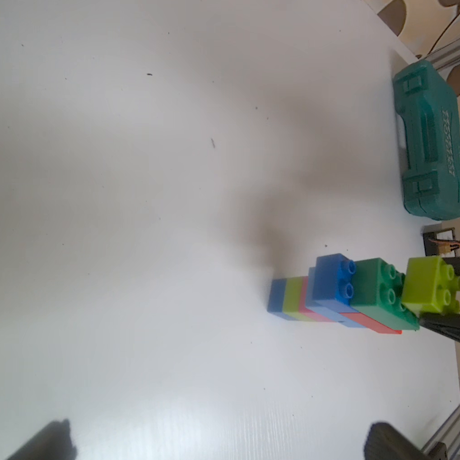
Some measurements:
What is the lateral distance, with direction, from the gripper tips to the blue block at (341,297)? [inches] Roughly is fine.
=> Right by 3in.
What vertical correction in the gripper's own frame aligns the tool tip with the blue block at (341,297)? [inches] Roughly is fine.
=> Down by 1in.
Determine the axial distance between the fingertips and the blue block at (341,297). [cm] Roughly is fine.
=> 12cm.
